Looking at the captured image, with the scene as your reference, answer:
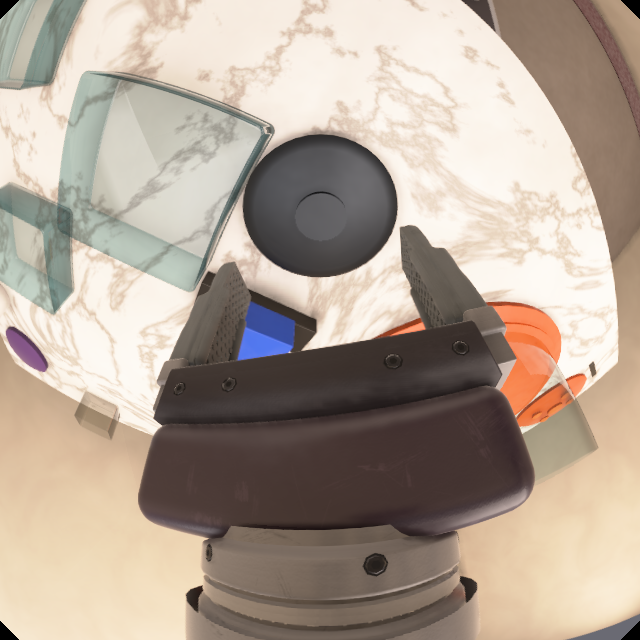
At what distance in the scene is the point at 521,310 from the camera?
1.274 feet

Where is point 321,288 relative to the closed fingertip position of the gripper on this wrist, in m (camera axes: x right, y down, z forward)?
(0.002, -0.011, 0.221)

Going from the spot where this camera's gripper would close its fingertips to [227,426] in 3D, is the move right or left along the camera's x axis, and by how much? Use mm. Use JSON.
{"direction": "left", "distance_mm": 22}

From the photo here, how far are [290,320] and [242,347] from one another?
0.076 metres

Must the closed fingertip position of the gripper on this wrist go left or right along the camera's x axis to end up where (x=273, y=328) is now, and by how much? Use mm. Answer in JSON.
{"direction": "left", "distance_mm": 59}

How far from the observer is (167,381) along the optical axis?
0.073m

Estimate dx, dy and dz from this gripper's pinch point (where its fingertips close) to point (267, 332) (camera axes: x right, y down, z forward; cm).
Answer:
(-6.5, 4.9, 17.5)

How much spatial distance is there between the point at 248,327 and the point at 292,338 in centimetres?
6.1

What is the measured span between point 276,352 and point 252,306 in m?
0.068

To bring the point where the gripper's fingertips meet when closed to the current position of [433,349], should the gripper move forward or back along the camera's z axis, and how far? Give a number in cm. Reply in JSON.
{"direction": "back", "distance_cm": 8.9}

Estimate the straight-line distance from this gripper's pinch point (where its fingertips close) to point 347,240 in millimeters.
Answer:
165

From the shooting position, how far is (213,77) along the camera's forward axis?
0.177 m

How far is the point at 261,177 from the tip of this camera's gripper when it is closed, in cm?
16.6

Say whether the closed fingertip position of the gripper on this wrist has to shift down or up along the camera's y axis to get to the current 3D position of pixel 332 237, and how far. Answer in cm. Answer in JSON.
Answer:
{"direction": "up", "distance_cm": 5.9}

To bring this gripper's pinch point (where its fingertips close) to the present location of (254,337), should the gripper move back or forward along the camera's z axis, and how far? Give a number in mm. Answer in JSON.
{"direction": "forward", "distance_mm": 171}

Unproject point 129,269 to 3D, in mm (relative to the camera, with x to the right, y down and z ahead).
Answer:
(-295, -78, 331)

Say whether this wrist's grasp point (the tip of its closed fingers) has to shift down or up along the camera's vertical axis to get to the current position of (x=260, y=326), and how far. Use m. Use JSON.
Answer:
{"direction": "down", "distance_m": 0.041}

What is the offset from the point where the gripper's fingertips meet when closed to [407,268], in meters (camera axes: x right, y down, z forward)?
(0.048, 0.005, -0.013)

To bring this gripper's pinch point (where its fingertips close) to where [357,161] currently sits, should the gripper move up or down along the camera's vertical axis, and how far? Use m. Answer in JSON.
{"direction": "up", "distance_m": 0.131}

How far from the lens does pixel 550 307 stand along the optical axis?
0.403 meters
